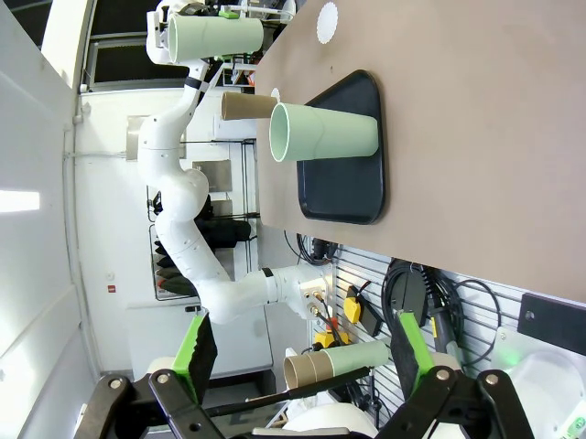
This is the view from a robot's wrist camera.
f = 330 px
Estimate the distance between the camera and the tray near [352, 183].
0.589 m

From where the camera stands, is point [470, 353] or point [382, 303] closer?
point [470, 353]

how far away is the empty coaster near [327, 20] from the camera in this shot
0.606 m

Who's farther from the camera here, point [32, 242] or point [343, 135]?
point [32, 242]

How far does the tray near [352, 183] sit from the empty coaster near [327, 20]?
0.363 m

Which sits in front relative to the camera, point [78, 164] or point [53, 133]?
point [53, 133]

